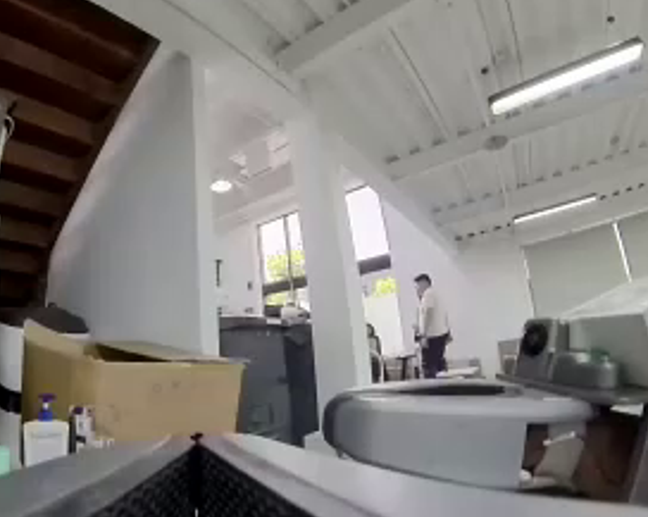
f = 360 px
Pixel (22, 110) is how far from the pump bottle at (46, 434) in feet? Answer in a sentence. The distance is about 6.0 ft.
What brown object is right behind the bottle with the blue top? An open cardboard box
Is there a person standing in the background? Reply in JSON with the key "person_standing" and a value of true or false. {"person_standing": true}
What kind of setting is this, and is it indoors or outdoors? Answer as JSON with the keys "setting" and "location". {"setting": "workshop or office-like space with white walls and a high ceiling", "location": "indoors"}
